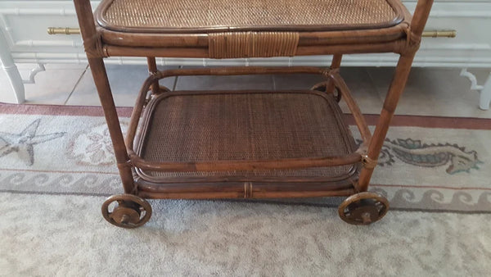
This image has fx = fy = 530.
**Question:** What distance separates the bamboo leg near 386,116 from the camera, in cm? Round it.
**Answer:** 106cm

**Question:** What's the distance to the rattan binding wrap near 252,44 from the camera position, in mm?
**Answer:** 955mm

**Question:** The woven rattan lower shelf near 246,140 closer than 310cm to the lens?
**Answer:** yes

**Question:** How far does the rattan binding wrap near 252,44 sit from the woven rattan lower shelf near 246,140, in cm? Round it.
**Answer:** 37cm

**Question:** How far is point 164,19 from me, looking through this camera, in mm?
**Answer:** 991mm

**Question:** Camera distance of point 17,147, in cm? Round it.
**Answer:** 142cm

